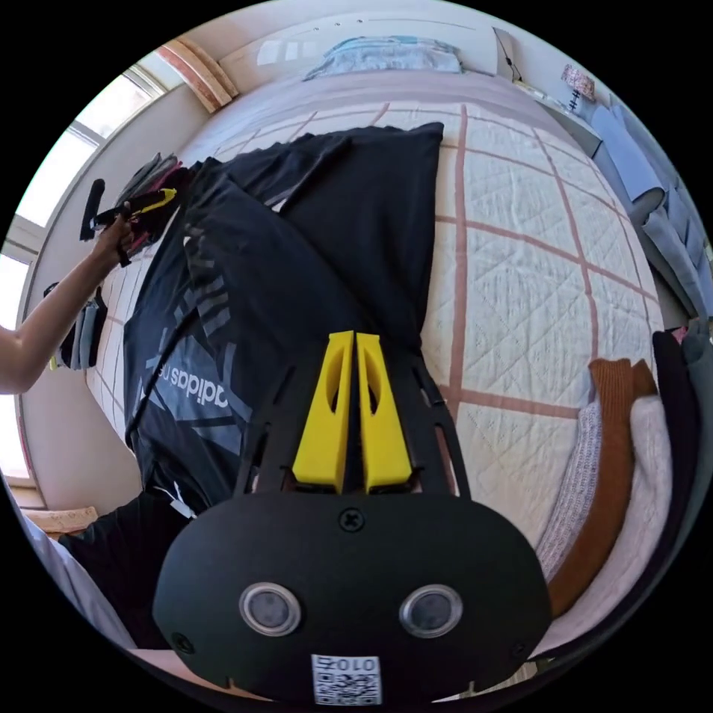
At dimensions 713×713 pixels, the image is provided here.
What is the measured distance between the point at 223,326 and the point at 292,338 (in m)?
0.094

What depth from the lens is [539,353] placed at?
6.31 inches

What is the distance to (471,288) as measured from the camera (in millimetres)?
183

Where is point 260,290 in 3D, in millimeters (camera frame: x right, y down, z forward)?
(-111, -77, 221)

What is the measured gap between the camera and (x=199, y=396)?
0.735ft

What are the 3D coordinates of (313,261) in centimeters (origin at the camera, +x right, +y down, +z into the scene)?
(-4.6, -10.3, 21.0)

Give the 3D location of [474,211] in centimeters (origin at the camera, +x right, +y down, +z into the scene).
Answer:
(14.0, -17.3, 19.1)

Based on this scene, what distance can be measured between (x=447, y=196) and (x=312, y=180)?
7.36 inches

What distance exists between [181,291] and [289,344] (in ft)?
0.799

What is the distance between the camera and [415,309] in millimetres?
183

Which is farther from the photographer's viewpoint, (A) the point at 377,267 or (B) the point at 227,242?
(B) the point at 227,242

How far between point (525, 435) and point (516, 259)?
0.599ft

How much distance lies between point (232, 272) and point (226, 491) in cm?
28.0

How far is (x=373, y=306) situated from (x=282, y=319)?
9.5 cm

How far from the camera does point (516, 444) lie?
0.505 feet

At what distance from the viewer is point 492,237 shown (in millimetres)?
183

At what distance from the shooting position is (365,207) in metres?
0.210

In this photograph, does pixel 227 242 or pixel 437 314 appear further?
pixel 227 242

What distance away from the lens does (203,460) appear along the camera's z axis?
21.2 centimetres

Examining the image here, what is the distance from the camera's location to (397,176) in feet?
0.689
